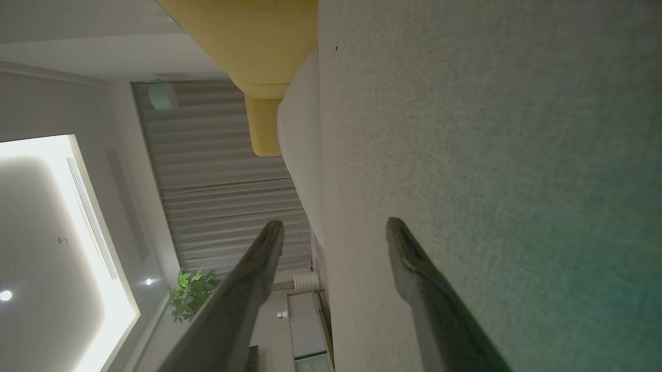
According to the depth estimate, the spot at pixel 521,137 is 0.08 metres from the camera.
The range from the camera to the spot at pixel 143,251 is 3.48 metres.
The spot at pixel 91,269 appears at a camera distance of 2.52 metres.
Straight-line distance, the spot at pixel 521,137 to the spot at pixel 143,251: 4.36 metres.
